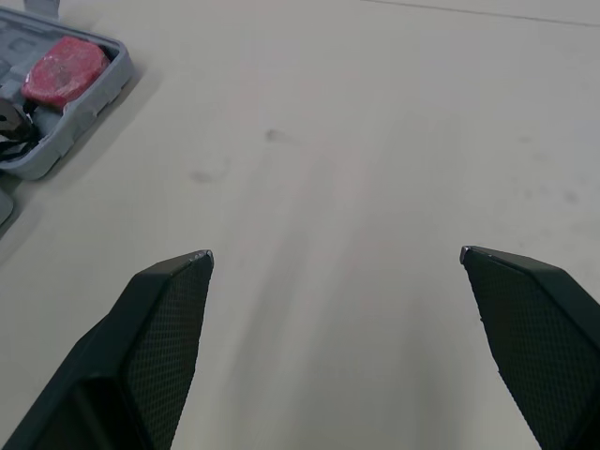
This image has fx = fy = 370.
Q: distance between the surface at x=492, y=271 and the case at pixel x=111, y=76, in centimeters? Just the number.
27.1

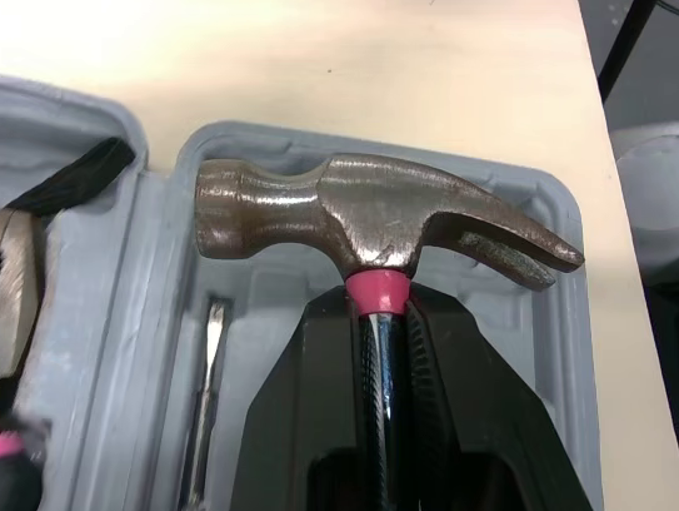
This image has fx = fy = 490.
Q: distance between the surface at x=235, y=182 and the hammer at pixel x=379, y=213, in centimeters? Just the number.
2.9

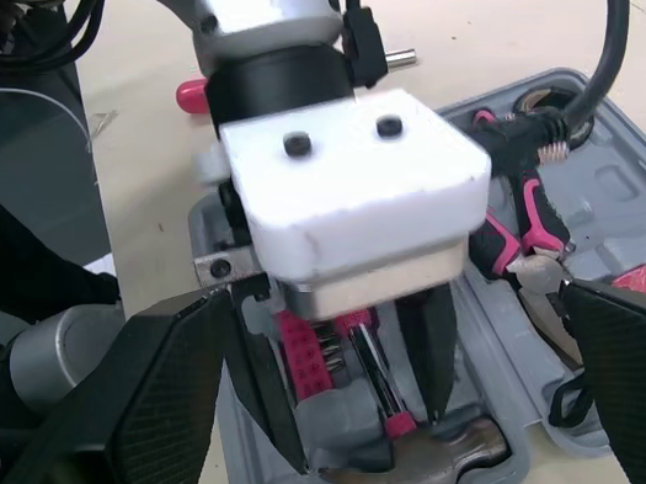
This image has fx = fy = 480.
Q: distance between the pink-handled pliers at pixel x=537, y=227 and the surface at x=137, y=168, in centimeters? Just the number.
27.1

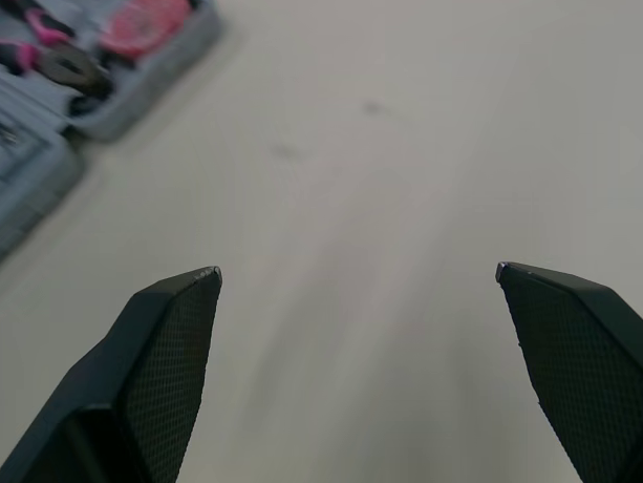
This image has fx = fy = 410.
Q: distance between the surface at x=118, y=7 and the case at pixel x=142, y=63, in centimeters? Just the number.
7.0

